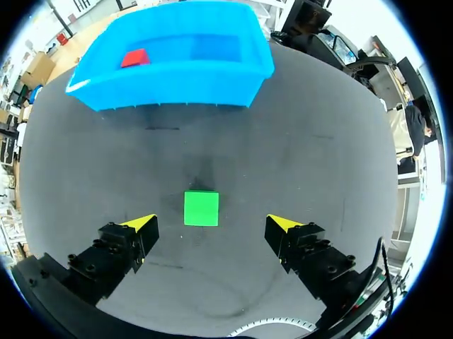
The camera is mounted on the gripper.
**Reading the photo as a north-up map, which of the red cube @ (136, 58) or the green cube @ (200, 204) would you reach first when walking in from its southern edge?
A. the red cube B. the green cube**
B.

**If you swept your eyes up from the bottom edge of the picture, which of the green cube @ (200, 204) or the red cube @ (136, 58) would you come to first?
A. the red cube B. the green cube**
B.

